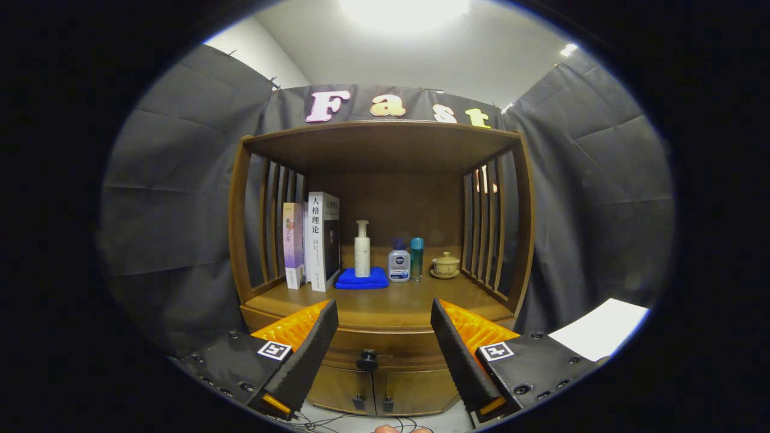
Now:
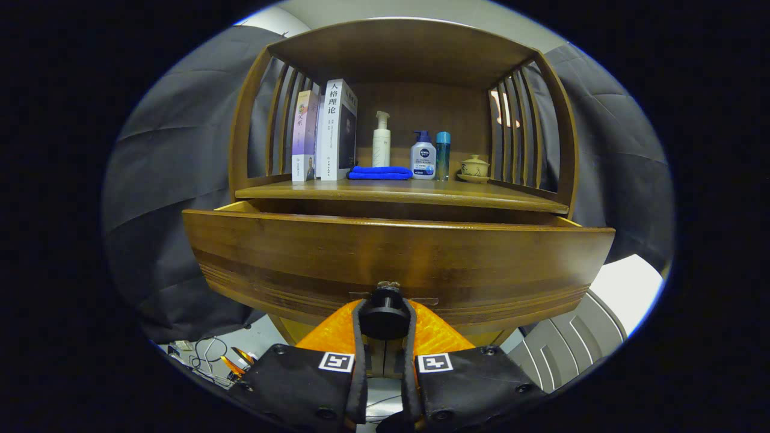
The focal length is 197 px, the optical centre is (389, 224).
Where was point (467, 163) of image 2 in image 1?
[439, 263]
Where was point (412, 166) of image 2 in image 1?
[389, 272]
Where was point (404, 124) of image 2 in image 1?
[384, 217]
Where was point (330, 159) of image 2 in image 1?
[318, 274]
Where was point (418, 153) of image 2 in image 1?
[394, 260]
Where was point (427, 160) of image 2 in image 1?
[402, 266]
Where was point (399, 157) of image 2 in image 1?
[379, 256]
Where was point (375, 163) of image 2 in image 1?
[357, 270]
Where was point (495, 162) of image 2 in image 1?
[466, 252]
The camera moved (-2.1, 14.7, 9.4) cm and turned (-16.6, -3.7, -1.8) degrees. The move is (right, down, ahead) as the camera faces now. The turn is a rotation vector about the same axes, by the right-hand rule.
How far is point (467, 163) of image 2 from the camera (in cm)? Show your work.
In image 1: (439, 263)
Lens distortion: too large to triangulate
Depth ~ 44.8 cm
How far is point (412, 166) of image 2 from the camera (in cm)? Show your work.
In image 1: (389, 272)
Lens distortion: too large to triangulate
Depth ~ 44.7 cm
